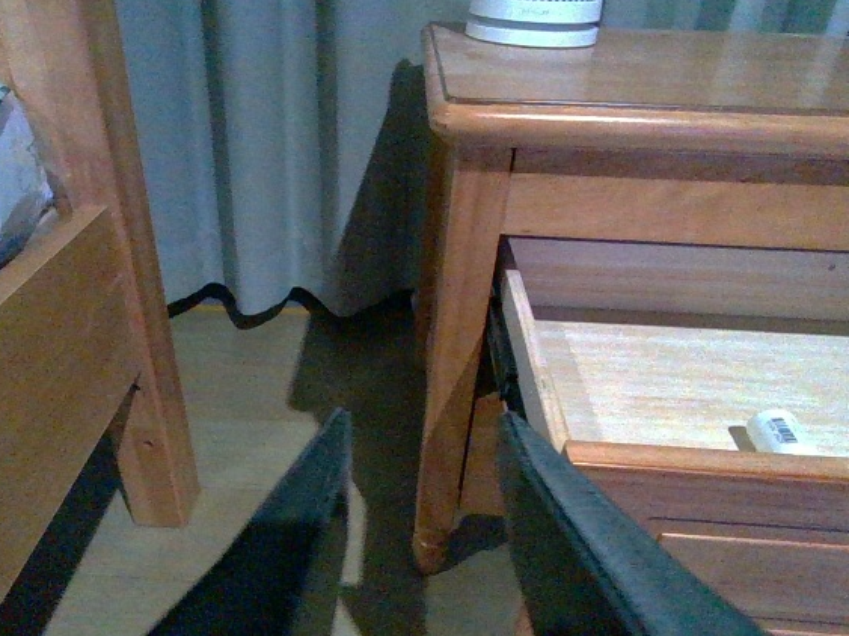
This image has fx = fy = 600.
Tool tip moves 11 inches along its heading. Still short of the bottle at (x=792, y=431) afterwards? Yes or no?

no

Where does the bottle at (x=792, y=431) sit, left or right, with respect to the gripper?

right

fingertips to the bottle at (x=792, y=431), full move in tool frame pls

right by 9.3 inches, down by 6.4 inches, forward by 7.2 inches

